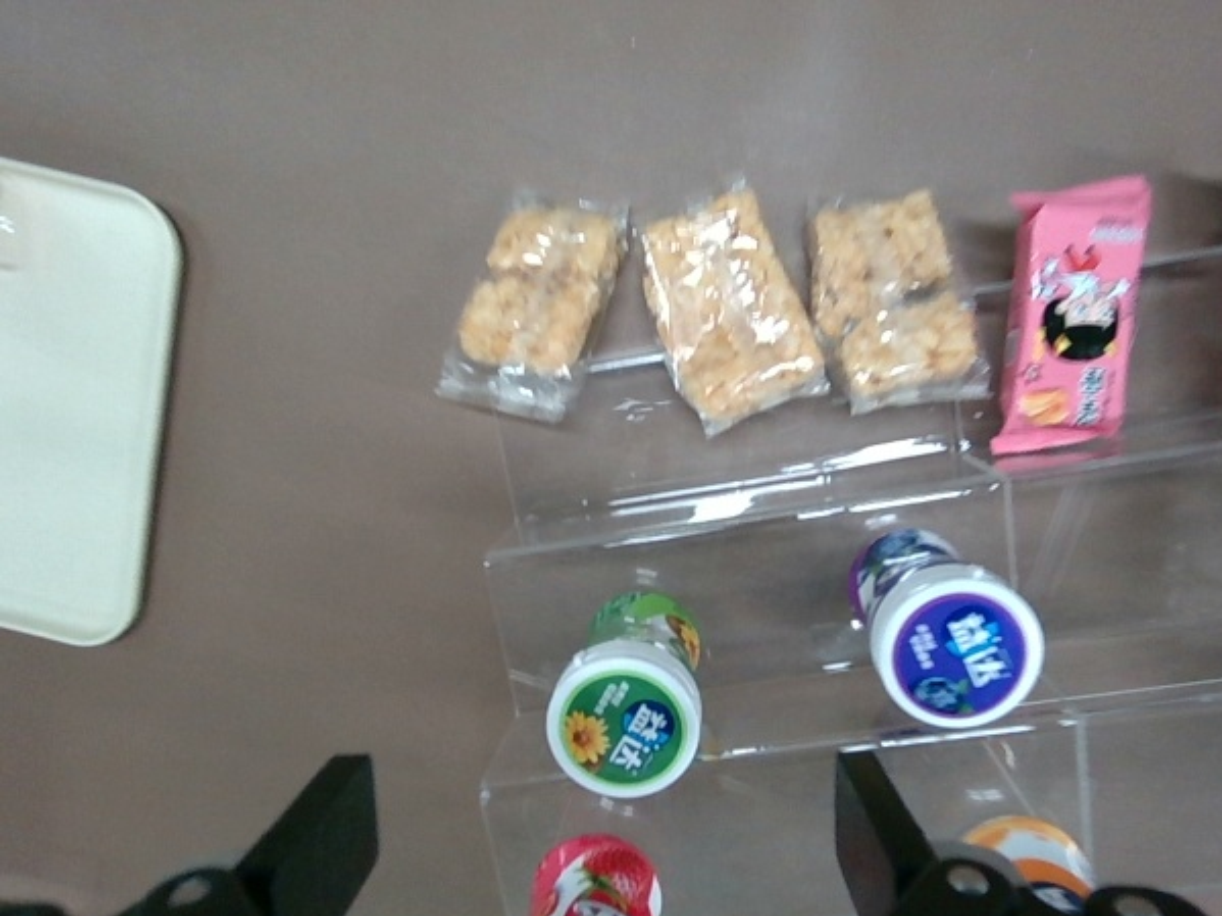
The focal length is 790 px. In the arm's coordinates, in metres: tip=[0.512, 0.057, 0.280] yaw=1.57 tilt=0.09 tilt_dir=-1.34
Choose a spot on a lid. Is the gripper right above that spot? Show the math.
Lid: pixel (623, 725)
Going straight down, the gripper lands at: (683, 530)
Gap right in the image ~ -0.015 m
Gap up in the image ~ -0.048 m
Image right, in the arm's axes = (cos(yaw), sin(yaw)) = (cos(1.57), sin(1.57)) = (0.001, 1.000)
Image up, in the arm's axes = (-sin(yaw), cos(yaw)) = (-1.000, 0.001)
Move = gap right * image right + gap up * image up = -0.015 * (0.001, 1.000) + (-0.048) * (-1.000, 0.001) = (0.048, -0.015) m
Goal = tip + move = (0.512, 0.057) + (0.048, -0.015) = (0.560, 0.042) m
Length of the move = sqrt(0.048**2 + (-0.015)**2) = 0.050 m
Lined up (within 0.02 m)? 0.050 >= 0.02, so no
